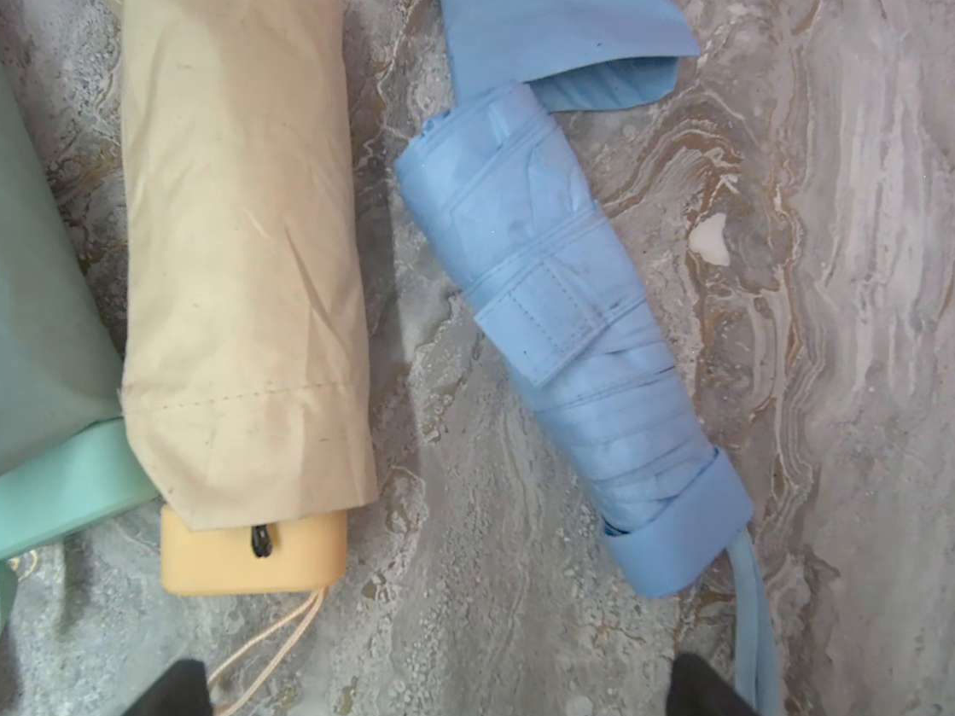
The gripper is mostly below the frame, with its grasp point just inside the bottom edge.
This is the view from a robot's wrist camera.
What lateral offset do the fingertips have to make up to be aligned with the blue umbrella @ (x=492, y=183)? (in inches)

0.7 in to the right or so.

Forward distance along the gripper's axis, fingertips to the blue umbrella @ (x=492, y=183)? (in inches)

4.7 in more.

